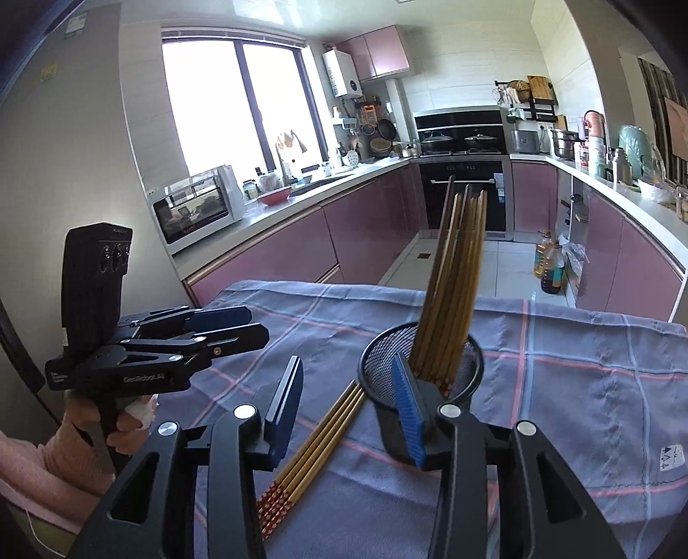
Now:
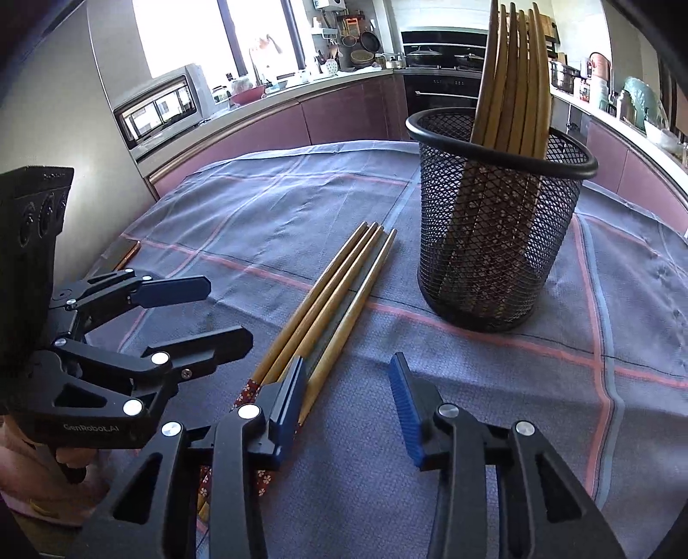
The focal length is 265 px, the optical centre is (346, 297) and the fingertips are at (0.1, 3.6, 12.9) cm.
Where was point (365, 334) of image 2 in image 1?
[340, 461]
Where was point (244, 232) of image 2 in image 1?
[271, 373]
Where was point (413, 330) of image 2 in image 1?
[369, 462]
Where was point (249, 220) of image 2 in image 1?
[275, 363]
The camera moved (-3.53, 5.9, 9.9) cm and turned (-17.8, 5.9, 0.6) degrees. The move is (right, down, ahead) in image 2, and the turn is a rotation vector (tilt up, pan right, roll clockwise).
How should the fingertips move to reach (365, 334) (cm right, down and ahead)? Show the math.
Same point in image 1: (340, 461)
Lens distortion: large, but it has little effect on this depth
Without the rotation = (340, 461) rotated by (17.8, -5.9, -0.6) degrees = (316, 364)
Parallax in x = 316 − 365 = -49 px
Pixels from centre = 316 − 346 = -30 px
Depth = (focal length × move right − pixels from centre × move ahead) / parallax = (265 × (-3.53) − (-30) × 9.9) / (-49) = (-935.45 − (-297)) / (-49) = -638.45 / (-49) = 13.0 cm
Right of the camera = (x − centre x) × depth / focal length = (365 − 346) × 13.0 / 265 = 0.9 cm
Down from the camera = (y − centre y) × depth / focal length = (334 − 297) × 13.0 / 265 = 1.8 cm
Offset = (right, down, depth) − fingertips = (0.9, 1.8, 13.0) − (0.1, 3.6, 12.9) = (0.8, -1.8, 0.1) cm
Between the fingers? maybe
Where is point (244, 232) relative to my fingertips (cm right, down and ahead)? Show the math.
Same point in image 1: (271, 373)
Lens distortion: too large to triangulate
Estimated depth ≈ 22.8 cm
Right of the camera ≈ -9.5 cm
Down from the camera ≈ -6.1 cm
Offset = (right, down, depth) − fingertips = (-9.5, -6.1, 22.8) − (0.1, 3.6, 12.9) = (-9.6, -9.7, 9.9) cm
Between the fingers? no
